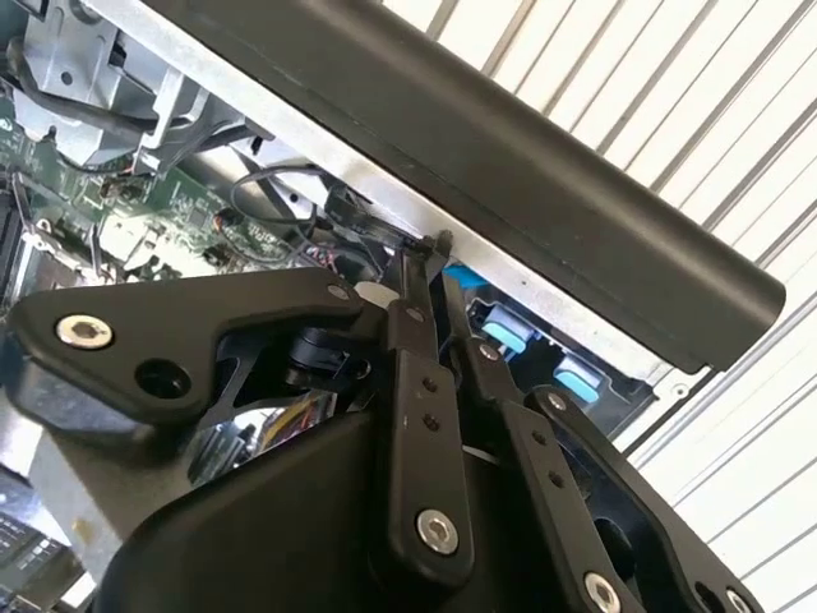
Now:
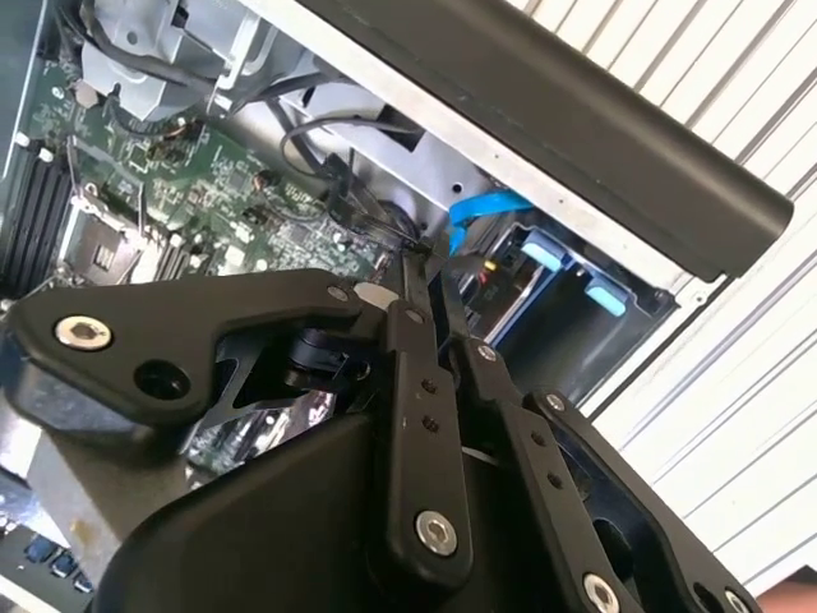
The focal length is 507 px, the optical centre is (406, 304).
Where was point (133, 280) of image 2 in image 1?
hidden
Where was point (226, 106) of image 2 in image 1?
[154, 164]
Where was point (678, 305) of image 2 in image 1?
[656, 397]
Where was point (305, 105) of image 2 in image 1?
[255, 152]
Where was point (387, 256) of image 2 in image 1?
hidden
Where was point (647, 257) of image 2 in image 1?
[621, 345]
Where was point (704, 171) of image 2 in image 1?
[683, 253]
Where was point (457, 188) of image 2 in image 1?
hidden
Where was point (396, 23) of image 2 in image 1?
[332, 83]
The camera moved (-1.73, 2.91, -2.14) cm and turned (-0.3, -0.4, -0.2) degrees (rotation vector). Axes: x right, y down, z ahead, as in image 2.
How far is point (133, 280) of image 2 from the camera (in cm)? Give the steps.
Same point in image 1: hidden, so can't triangulate
Estimated depth ≈ 41.1 cm
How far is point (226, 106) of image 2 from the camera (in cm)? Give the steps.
Same point in image 1: (154, 164)
Lens distortion: small
With the camera's turn undone = (154, 164) rotated by (0.3, 0.4, 0.2) degrees = (159, 161)
Parallax in x = 159 - 226 = -67 px
Pixels from centre = 159 - 406 = -247 px
Depth = (focal length · move right - pixels from centre · move ahead) / parallax = (507 · (-1.73) - (-247) · (-2.14)) / (-67) = (-877.11 - 528.58) / (-67) = -1405.69 / (-67) = 21.0 cm
